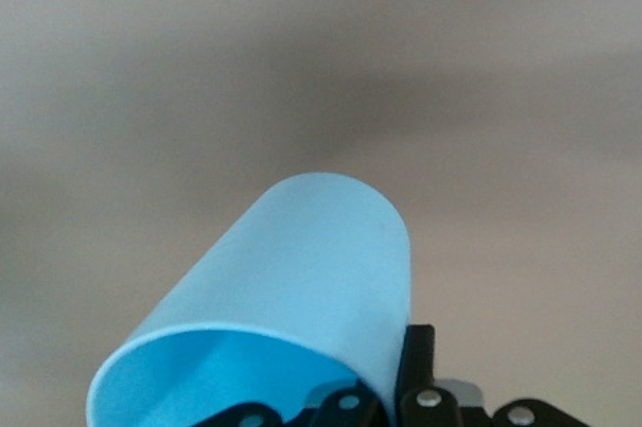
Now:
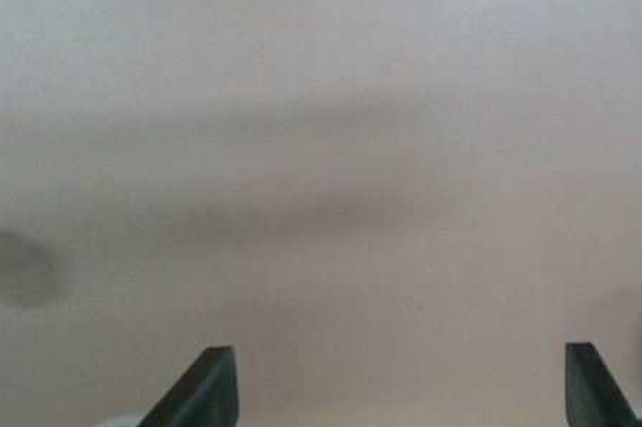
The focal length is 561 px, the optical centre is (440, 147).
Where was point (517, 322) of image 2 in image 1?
[599, 379]
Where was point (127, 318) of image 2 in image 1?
[86, 322]
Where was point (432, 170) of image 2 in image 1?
[469, 186]
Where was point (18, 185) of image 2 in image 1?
out of view
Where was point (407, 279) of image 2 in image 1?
[436, 318]
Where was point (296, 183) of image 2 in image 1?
[256, 192]
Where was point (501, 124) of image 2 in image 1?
[598, 120]
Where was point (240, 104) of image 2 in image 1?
[143, 75]
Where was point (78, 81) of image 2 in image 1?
out of view
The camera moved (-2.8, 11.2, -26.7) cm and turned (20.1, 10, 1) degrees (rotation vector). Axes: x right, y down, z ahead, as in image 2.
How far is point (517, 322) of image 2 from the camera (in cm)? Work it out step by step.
Match in image 1: (599, 379)
Lens distortion: small
Corrected for the turn = (599, 379) rotated by (-20.1, -10, -1) degrees = (529, 643)
Parallax in y = 643 - 322 = 321 px
Pixels from centre = 643 - 147 = 496 px
Depth = (focal length × move down - pixels from centre × move ahead) / parallax = (561 × 11.2 - 496 × (-26.7)) / 321 = (6283.2 - (-13243.2)) / 321 = 19526.4 / 321 = 60.8 cm
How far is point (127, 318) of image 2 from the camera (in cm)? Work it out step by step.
Match in image 1: (86, 322)
Lens distortion: small
Corrected for the turn = (86, 322) rotated by (-20.1, -10, -1) degrees = (-172, 644)
Parallax in y = 644 - 318 = 326 px
Pixels from centre = 644 - 147 = 497 px
Depth = (focal length × move down - pixels from centre × move ahead) / parallax = (561 × 11.2 - 497 × (-26.7)) / 326 = (6283.2 - (-13269.9)) / 326 = 19553.1 / 326 = 60.0 cm
